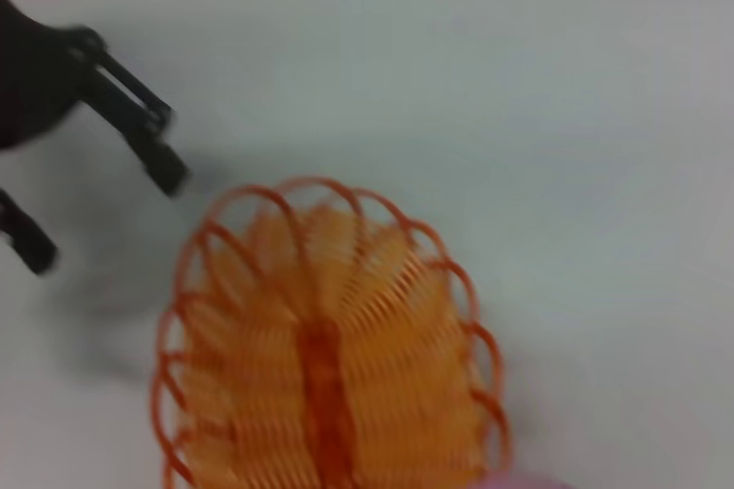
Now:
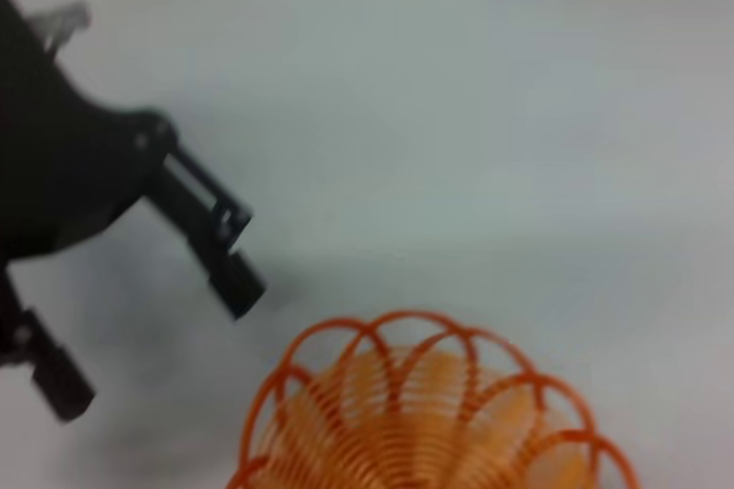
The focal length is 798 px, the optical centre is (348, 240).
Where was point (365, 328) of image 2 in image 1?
[271, 193]
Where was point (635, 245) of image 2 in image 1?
[510, 122]
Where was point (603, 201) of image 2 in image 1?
[487, 87]
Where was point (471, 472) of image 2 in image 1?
[365, 301]
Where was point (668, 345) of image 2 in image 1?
[528, 201]
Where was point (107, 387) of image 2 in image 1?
[71, 254]
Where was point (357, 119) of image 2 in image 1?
[278, 24]
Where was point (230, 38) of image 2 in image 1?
out of view
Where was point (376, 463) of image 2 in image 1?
[286, 297]
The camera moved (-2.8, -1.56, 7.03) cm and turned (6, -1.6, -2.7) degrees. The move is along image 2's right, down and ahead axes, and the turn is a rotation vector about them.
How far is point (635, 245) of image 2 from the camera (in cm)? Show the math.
In image 1: (510, 122)
Lens distortion: small
Without the rotation = (510, 122) rotated by (-6, 1.6, 2.7) degrees = (535, 214)
Shift in x = 535 - 635 = -100 px
Pixels from centre = 535 - 348 = 187 px
Depth = (focal length * move right - pixels from centre * move ahead) / shift = (798 * (-2.8) - 187 * 7.03) / (-100) = (-2234.4 - 1314.61) / (-100) = -3549.01 / (-100) = 35.5 cm
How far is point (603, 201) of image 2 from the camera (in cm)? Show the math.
In image 1: (487, 87)
Lens distortion: small
Without the rotation = (487, 87) rotated by (-6, 1.6, 2.7) degrees = (513, 179)
Shift in x = 513 - 603 = -90 px
Pixels from centre = 513 - 348 = 165 px
Depth = (focal length * move right - pixels from centre * move ahead) / shift = (798 * (-2.8) - 165 * 7.03) / (-90) = (-2234.4 - 1159.95) / (-90) = -3394.35 / (-90) = 37.7 cm
